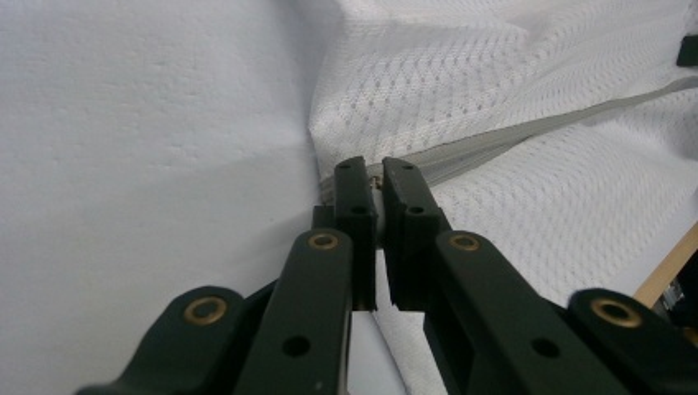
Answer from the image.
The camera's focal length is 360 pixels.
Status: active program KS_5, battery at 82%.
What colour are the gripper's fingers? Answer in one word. Black
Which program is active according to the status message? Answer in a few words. KS_5
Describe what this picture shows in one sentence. A robot gripper is closed around the end of a grey zipper on a white mesh fabric item, which lies on a white surface.
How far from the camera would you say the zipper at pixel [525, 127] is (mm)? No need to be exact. Depth: 189 mm.
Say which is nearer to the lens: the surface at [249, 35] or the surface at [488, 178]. The surface at [249, 35] is closer.
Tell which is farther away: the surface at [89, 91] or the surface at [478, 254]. The surface at [89, 91], it's more distant.
